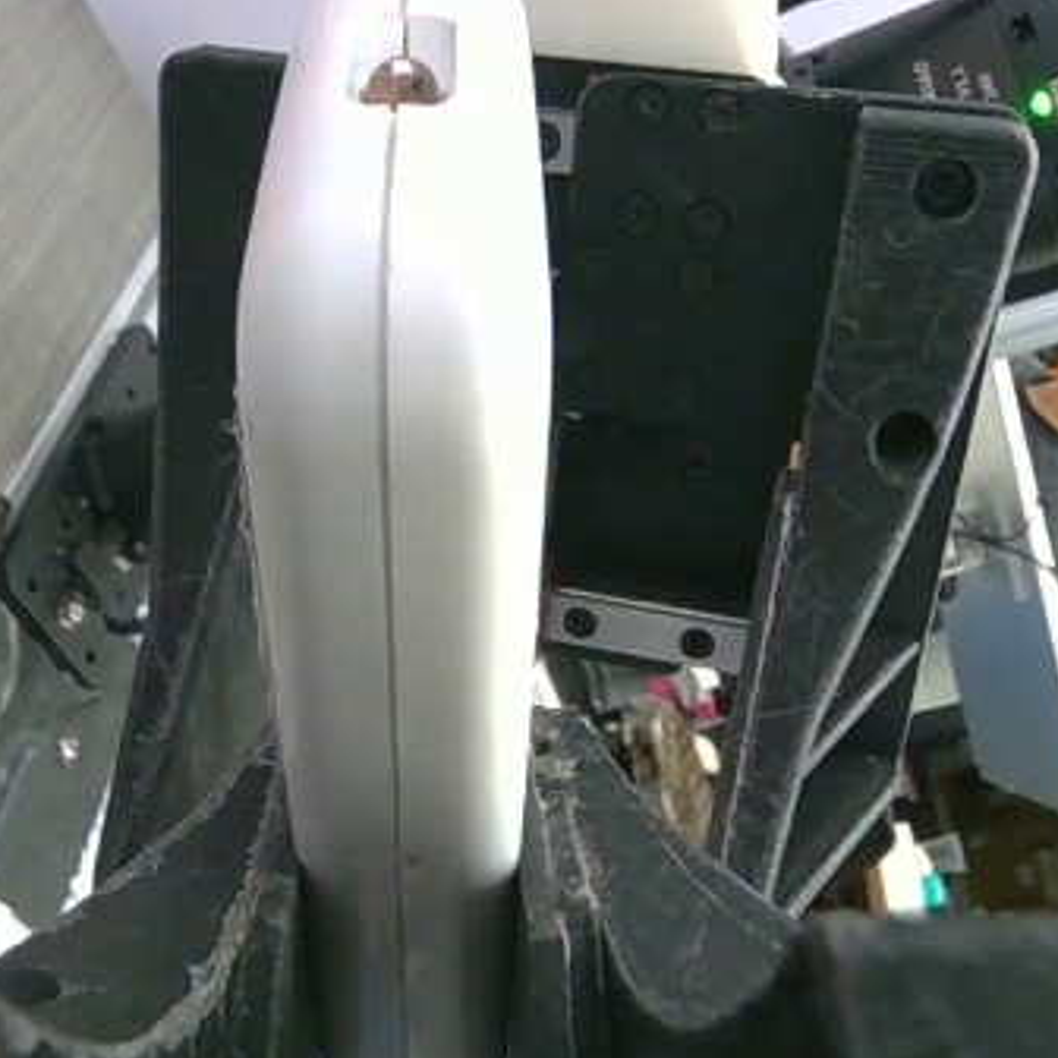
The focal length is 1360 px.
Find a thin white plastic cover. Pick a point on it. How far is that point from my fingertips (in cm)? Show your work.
Where the fingertips would meet: pixel (430, 712), depth ≈ 14.9 cm
Thin white plastic cover: pixel (398, 272), depth ≈ 6.9 cm
Forward = object depth - fingertip depth = 6.9 - 14.9 = -8.0 cm
Right of the fingertips ≈ 0.0 cm
Down from the fingertips ≈ -3.2 cm
Total distance = √(forward² + right² + down²) = √((-8.0)² + 0.0² + (-3.2)²) = 8.6 cm
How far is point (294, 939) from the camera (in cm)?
8.0
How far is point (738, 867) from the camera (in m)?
0.158
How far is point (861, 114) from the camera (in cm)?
17.7
